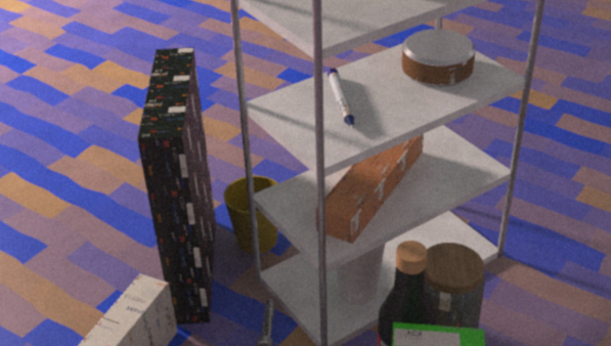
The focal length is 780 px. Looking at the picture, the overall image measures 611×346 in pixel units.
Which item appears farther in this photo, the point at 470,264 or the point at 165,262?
the point at 165,262

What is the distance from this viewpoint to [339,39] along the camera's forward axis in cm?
72.0

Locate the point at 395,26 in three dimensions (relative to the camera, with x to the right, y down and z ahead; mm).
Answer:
(86, -141, 745)

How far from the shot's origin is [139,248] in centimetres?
112.1

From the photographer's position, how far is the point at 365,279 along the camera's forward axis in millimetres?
976

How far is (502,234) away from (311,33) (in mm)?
469

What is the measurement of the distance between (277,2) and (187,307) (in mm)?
413

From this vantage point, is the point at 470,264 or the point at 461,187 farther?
the point at 461,187

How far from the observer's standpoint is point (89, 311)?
1027 millimetres

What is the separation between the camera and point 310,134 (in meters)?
0.838

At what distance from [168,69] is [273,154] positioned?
0.382 metres

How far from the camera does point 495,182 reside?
3.239 ft

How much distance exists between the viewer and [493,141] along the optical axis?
4.273ft

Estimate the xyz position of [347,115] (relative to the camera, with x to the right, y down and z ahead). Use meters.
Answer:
(0.045, -0.063, 0.844)

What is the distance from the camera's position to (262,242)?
108.8cm

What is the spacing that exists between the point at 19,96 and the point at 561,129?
982mm
